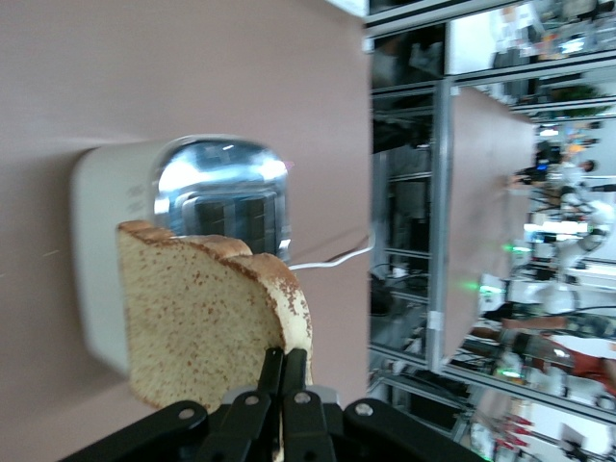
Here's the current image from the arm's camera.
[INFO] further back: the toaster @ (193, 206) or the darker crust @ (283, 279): The toaster
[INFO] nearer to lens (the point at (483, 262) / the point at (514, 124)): The point at (483, 262)
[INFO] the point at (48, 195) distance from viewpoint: 37.8 centimeters
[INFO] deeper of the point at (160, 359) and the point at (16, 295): The point at (16, 295)
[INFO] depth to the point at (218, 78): 53.3 centimeters
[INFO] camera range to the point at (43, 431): 39.3 centimeters
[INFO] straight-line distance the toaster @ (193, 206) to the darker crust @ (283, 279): 17.2 centimeters
